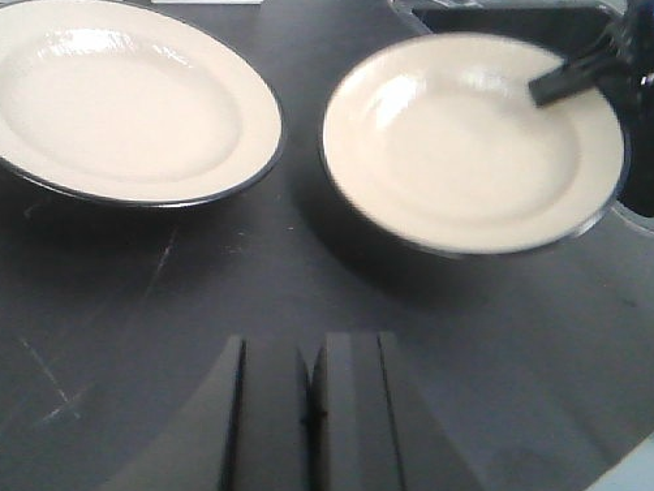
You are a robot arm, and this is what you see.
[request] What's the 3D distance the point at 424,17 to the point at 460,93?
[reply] 37.2 cm
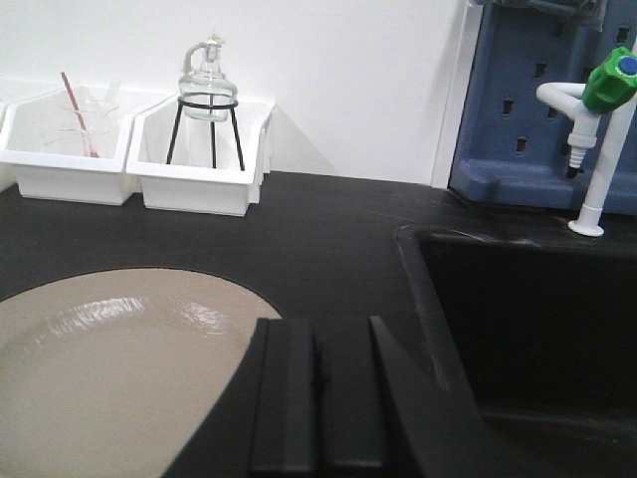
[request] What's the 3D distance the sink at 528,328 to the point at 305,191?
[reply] 37.0 cm
